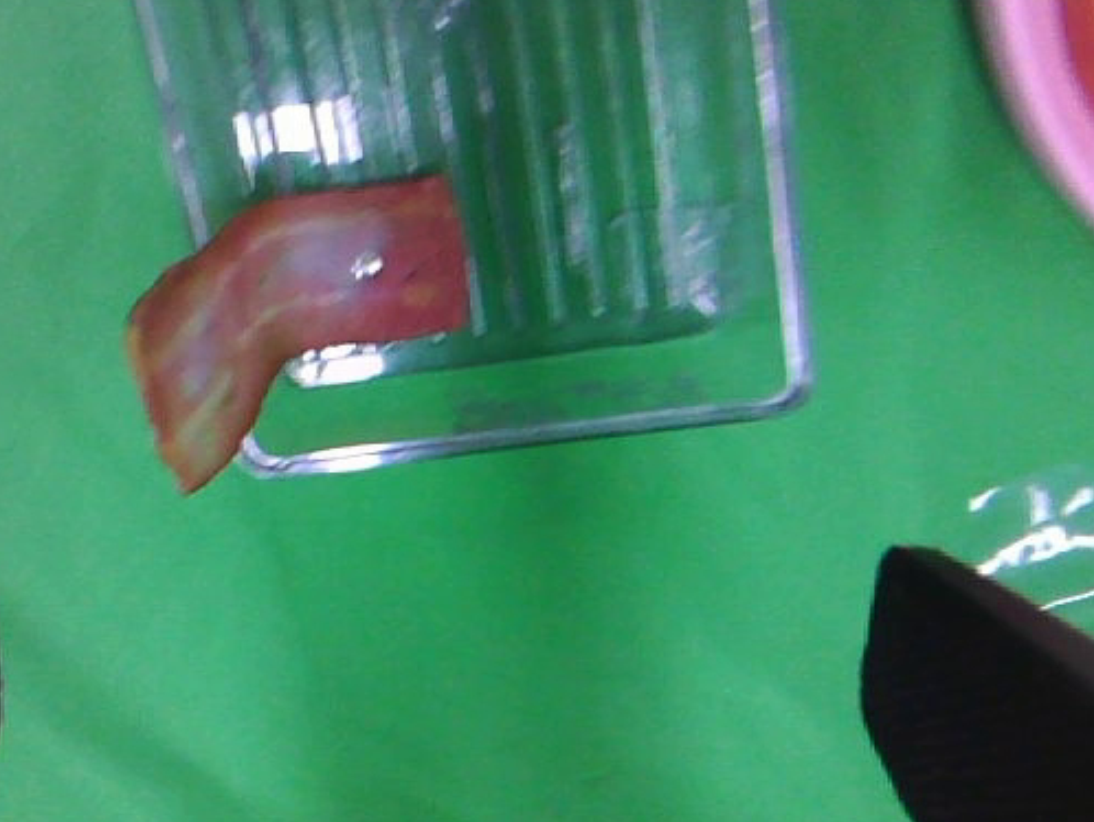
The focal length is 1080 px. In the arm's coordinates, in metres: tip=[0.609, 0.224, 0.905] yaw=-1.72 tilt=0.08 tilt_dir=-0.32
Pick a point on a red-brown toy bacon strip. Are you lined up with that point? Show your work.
Red-brown toy bacon strip: pixel (315, 271)
Going straight down, the gripper lands at: (410, 290)
Gap right in the image ≈ -0.025 m
Gap up in the image ≈ 0.004 m
Image right, in the arm's axes = (cos(yaw), sin(yaw)) = (cos(-1.72), sin(-1.72)) = (-0.149, -0.989)
Image up, in the arm's axes = (-sin(yaw), cos(yaw)) = (0.989, -0.149)
Move = gap right × image right + gap up × image up = -0.025 × (-0.149, -0.989) + 0.004 × (0.989, -0.149) = (0.008, 0.024) m
Goal = tip + move = (0.609, 0.224) + (0.008, 0.024) = (0.617, 0.248) m
Length of the move = √(0.008² + 0.024²) = 0.025 m
Lined up (within 0.02 m)? 0.025 ≥ 0.02, so no
